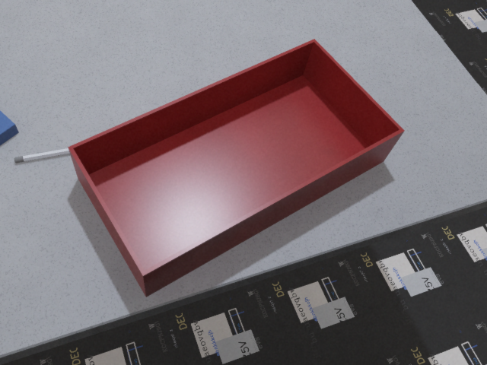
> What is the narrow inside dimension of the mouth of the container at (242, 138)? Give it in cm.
approximately 16.8 cm
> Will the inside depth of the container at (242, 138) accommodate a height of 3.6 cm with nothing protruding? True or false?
true
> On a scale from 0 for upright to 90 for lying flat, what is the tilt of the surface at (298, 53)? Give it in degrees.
approximately 1°
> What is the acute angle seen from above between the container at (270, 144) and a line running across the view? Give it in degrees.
approximately 34°
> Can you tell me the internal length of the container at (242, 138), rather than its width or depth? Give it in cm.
approximately 34.9 cm
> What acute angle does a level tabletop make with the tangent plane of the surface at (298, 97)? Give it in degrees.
approximately 0°
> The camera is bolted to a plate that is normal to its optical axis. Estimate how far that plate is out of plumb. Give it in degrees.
approximately 59°
